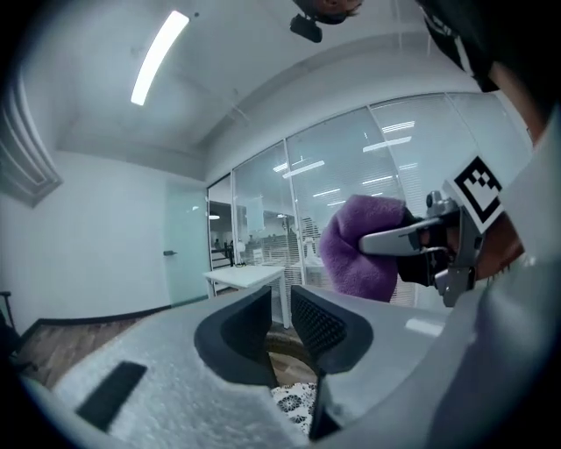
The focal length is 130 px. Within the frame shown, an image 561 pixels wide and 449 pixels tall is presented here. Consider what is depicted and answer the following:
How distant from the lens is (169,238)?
1.800 meters

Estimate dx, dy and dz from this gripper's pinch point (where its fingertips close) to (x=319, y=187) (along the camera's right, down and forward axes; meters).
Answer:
(0.389, -0.433, 1.221)

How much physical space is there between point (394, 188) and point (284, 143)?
4.397 feet

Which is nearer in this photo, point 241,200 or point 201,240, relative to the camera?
point 241,200

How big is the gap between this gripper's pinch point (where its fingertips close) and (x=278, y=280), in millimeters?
1433

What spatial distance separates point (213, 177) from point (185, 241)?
50.82 inches

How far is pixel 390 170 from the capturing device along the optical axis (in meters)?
0.968

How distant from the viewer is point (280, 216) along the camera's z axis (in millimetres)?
1568

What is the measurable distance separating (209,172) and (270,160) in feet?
5.053

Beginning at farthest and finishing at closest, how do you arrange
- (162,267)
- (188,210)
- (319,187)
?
(188,210)
(162,267)
(319,187)

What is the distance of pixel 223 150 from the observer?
219.1cm

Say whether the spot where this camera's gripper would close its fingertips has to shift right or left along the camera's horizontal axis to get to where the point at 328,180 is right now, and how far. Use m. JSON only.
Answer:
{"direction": "right", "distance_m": 0.472}

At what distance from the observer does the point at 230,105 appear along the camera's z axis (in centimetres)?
169.9

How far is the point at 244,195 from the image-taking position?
190.7 centimetres

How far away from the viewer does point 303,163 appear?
4.653 feet

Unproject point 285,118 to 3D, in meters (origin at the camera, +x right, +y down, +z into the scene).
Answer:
(0.052, -1.413, 1.517)

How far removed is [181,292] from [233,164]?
2.321m

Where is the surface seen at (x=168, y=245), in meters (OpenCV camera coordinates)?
(-1.834, 0.352, 1.769)

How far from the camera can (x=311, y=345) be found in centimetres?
7.3

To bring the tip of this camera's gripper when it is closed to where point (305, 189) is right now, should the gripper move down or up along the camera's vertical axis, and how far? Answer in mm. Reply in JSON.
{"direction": "up", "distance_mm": 422}

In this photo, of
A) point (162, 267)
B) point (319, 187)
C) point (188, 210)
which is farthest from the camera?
point (188, 210)

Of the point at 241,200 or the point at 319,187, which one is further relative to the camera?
the point at 241,200

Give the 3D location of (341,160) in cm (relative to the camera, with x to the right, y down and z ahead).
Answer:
(60.6, -63.5, 120.5)

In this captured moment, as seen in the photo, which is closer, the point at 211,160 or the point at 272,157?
the point at 272,157

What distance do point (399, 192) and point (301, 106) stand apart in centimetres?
155.4

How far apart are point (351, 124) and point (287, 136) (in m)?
0.778

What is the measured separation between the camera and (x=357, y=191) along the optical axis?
114.4 cm
